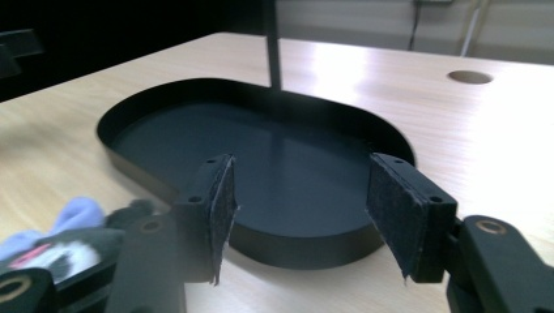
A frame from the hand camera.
Find which of the point at 371,234 and the point at 248,208 lies farther from the camera.
a) the point at 371,234
b) the point at 248,208
b)
please estimate depth for the point at 67,153
a) 15.3 cm
b) 96.9 cm
c) 28.3 cm
d) 52.4 cm
c)
Find the distance between the point at 113,138 and the camera.
a) 44.8 cm
b) 28.6 cm
c) 109.8 cm
d) 70.1 cm
b)
Tell me which of the point at 482,124 and the point at 99,73 sits nearer to the lens.
a) the point at 482,124
b) the point at 99,73
a)
Next, the distance between the point at 482,124 and the point at 99,73.
a) 36.6 cm
b) 128.0 cm
c) 84.4 cm
d) 55.6 cm
d)
What's the distance from my viewpoint to the point at 403,284?
a) 59.8 cm
b) 15.0 cm
c) 29.9 cm
d) 119.3 cm
b)
